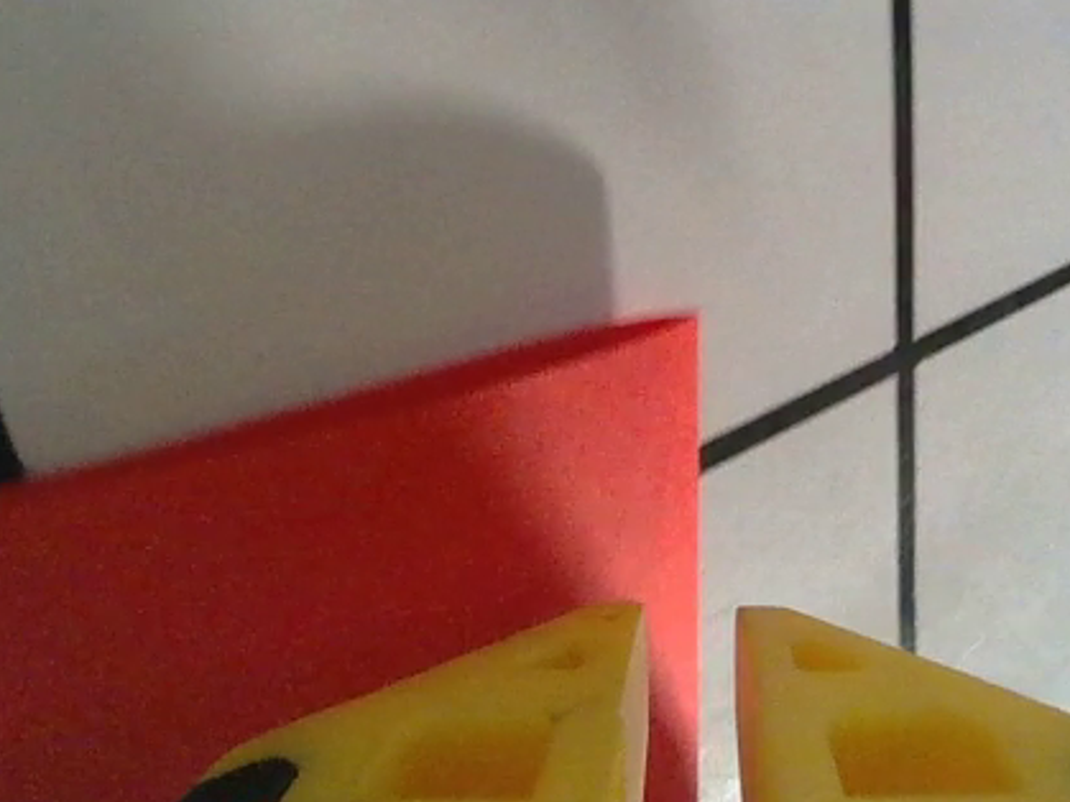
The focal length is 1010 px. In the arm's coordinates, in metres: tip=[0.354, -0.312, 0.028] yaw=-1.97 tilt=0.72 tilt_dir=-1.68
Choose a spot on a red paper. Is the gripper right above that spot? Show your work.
Red paper: pixel (82, 634)
Going straight down, the gripper lands at: (597, 587)
Error right in the image ≈ -0.046 m
Error up in the image ≈ 0.013 m (measured in the arm's xy plane; from this camera angle, the point appears below the landing spot)
Image right, in the arm's axes = (cos(yaw), sin(yaw)) = (cos(-1.97), sin(-1.97)) = (-0.389, -0.921)
Image up, in the arm's axes = (-sin(yaw), cos(yaw)) = (0.921, -0.389)
Move = error right × image right + error up × image up = -0.046 × (-0.389, -0.921) + 0.013 × (0.921, -0.389) = (0.030, 0.037) m
Goal = tip + move = (0.354, -0.312) + (0.030, 0.037) = (0.384, -0.275) m
Distance to move = √(0.030² + 0.037²) = 0.048 m
Lined up (within 0.02 m)? 0.048 ≥ 0.02, so no
